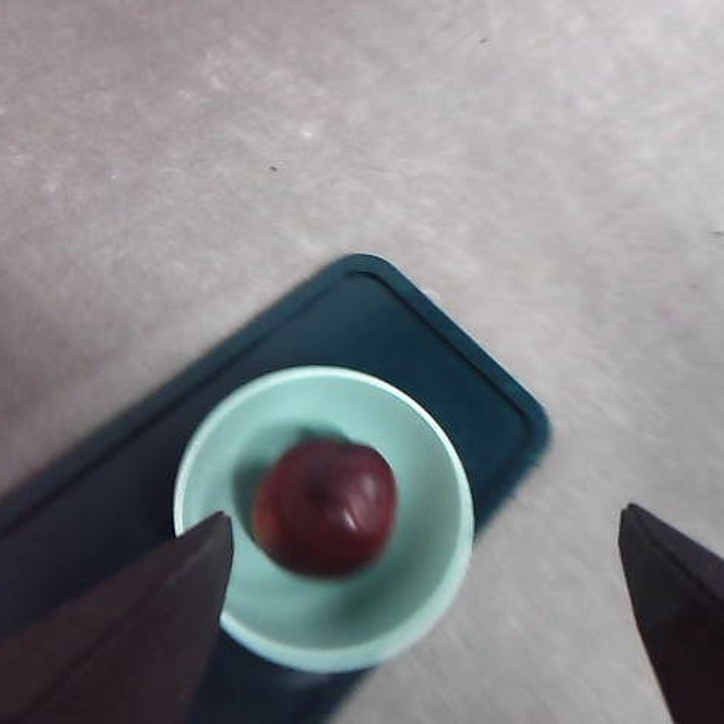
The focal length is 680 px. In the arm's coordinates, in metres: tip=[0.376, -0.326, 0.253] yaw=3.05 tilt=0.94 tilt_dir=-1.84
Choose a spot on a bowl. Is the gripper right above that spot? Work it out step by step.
Bowl: at (426, 521)
Where the gripper would land: (318, 687)
Offset right in the image ≈ 0.042 m
Offset up in the image ≈ 0.068 m
Image right, in the arm's axes = (cos(yaw), sin(yaw)) = (cos(3.05), sin(3.05)) = (-0.996, 0.091)
Image up, in the arm's axes = (-sin(yaw), cos(yaw)) = (-0.091, -0.996)
Move = offset right · image right + offset up · image up = 0.042 · (-0.996, 0.091) + 0.068 · (-0.091, -0.996) = (-0.048, -0.064) m
Target = tip + move = (0.376, -0.326) + (-0.048, -0.064) = (0.328, -0.390) m
Length of the move = √((-0.048)² + (-0.064)²) = 0.080 m
Lined up (within 0.02 m)? 0.080 ≥ 0.02, so no
